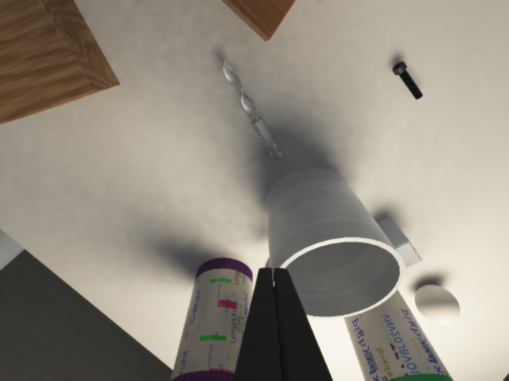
Operator: Forward gap along the gripper's axis between gripper tips and the ball near x=436, y=305, in m? No need to be exact.
Robot: 0.07 meters
Operator: Forward gap along the gripper's axis between gripper tips and the block near x=47, y=58, in m? No need to be exact.
Robot: 0.06 meters
Operator: Forward gap along the gripper's axis between gripper tips and the bottle near x=394, y=344, in m? No need to be exact.
Robot: 0.02 meters
Operator: Forward gap along the gripper's axis between gripper tips and the bolt near x=407, y=79, in m? No need to be exact.
Robot: 0.10 meters
Operator: Forward gap along the gripper's axis between gripper tips and the drill bit near x=252, y=111, in m? No need to be exact.
Robot: 0.09 meters
Operator: Forward gap along the gripper's axis between gripper tips and the bottle near x=215, y=321, in m? No need to be exact.
Robot: 0.03 meters
Operator: Estimate the straight-line distance from the gripper tips to the mug near x=333, y=268. (Unit: m) No need to be exact.
Robot: 0.10 meters
Operator: Is the ball near x=436, y=305 rightward of where the gripper currently is? (yes/no)
Robot: yes
